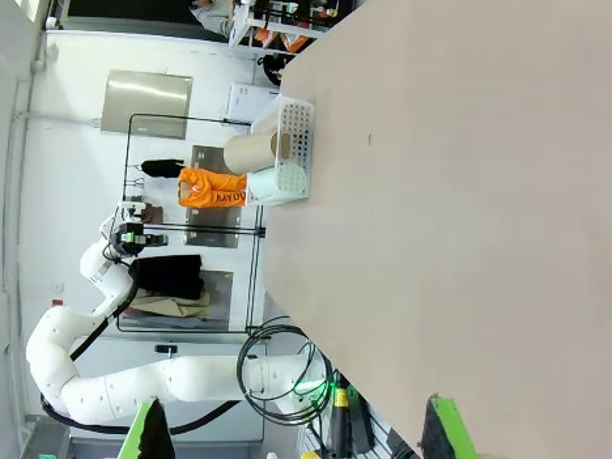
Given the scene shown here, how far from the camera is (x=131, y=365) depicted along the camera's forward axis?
415.5 centimetres

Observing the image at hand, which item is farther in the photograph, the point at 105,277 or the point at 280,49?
the point at 280,49

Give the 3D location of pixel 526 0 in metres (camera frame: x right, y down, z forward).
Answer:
(0.201, -0.213, 0.368)

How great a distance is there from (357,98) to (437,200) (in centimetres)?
29.7

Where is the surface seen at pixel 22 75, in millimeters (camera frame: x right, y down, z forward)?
(-2416, -1389, 3444)

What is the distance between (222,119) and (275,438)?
3041 millimetres

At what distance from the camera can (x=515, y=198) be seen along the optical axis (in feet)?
1.257

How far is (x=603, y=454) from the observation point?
0.839 ft

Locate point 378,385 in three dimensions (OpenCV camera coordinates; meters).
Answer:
(0.097, 0.203, 0.594)

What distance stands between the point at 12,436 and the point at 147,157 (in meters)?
2.976

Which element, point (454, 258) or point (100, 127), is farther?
point (100, 127)

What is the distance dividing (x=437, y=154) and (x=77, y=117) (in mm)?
4144

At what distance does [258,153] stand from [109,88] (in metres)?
3.637

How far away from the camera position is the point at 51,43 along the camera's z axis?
3.718 metres

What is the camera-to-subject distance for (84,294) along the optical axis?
4.067 metres

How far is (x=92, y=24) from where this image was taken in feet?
12.569

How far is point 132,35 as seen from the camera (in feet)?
12.939

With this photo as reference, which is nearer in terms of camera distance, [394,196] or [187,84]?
[394,196]

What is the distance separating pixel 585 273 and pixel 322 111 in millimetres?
661

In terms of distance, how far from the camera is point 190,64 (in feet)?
13.563

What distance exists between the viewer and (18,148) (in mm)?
3600

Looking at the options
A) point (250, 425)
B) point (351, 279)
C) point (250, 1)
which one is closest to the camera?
point (351, 279)

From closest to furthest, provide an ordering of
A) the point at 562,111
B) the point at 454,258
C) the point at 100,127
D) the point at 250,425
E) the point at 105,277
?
the point at 562,111, the point at 454,258, the point at 105,277, the point at 100,127, the point at 250,425
